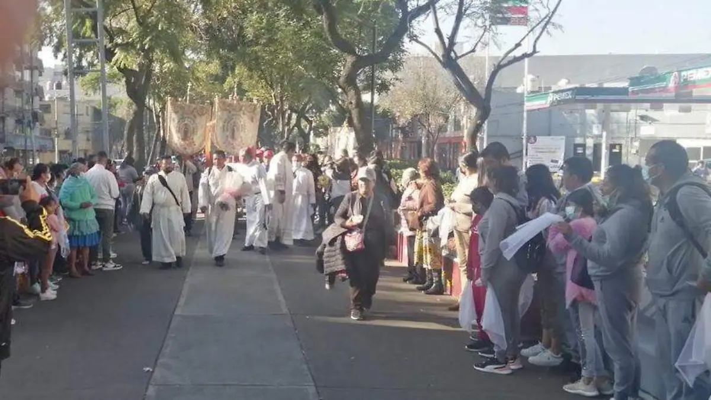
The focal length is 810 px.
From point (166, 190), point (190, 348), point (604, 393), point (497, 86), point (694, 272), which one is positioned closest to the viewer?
point (694, 272)

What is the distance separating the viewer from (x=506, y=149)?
769 centimetres

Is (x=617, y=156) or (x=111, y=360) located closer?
(x=111, y=360)

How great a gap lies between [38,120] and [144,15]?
156ft

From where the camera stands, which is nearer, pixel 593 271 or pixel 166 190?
pixel 593 271

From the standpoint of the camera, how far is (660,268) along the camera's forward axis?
5203 mm

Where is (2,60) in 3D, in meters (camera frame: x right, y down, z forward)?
(-1.47, -0.58, 3.38)

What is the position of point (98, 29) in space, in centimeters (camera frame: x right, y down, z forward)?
(-596, -394, 1886)

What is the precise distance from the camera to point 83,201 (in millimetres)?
11328

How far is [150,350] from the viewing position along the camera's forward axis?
7355 millimetres

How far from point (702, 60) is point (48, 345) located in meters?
43.2

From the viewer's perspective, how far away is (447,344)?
26.0ft

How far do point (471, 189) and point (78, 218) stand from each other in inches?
230

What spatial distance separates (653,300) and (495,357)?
186 centimetres

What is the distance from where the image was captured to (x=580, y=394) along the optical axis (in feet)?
20.9

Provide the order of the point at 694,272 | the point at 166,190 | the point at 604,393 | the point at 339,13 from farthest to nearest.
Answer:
1. the point at 339,13
2. the point at 166,190
3. the point at 604,393
4. the point at 694,272

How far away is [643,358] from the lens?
6133 millimetres

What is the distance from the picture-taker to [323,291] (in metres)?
10.6

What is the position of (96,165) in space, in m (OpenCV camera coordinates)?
(-4.04, -0.54, 12.69)

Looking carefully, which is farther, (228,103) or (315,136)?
(315,136)

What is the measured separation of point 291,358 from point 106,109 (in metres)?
16.1

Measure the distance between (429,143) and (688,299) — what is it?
43.1 meters

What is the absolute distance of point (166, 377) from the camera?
21.4ft
